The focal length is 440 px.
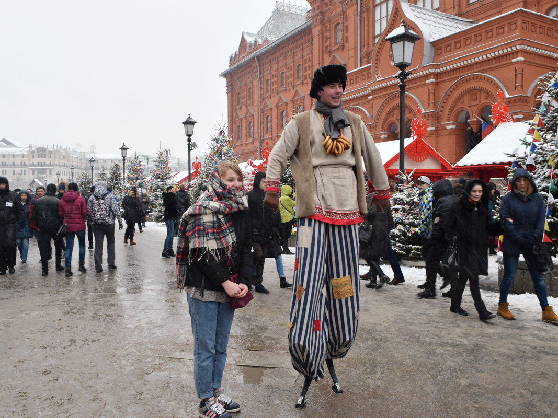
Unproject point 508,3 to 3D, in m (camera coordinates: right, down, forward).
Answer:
(10.39, -9.31, 19.77)

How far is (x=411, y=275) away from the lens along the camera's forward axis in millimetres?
8400

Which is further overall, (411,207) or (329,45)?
(329,45)

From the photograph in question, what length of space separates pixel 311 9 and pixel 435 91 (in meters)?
15.6

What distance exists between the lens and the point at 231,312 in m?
3.14

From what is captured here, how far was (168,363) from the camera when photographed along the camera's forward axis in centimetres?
409

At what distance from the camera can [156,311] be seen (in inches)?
236

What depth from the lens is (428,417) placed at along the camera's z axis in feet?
10.1

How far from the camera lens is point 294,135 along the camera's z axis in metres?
3.17

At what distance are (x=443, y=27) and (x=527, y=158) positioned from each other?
1539 cm

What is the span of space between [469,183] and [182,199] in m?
9.57

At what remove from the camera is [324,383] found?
367 cm

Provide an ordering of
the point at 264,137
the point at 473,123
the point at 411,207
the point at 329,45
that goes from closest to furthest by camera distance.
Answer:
the point at 411,207, the point at 473,123, the point at 329,45, the point at 264,137

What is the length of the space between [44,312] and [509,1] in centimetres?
2212

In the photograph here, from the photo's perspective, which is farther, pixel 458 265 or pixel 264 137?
pixel 264 137

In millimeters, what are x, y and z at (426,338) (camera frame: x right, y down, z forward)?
(1612, 1415, 4769)

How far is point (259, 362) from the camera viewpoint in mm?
4152

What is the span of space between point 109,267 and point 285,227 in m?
4.12

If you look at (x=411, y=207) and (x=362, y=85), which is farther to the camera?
(x=362, y=85)

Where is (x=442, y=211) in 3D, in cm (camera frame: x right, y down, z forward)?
(230, 3, 618)

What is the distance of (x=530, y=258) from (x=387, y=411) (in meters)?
3.37

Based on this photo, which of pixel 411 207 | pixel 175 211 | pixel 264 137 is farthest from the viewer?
pixel 264 137

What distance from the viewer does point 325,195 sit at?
311cm
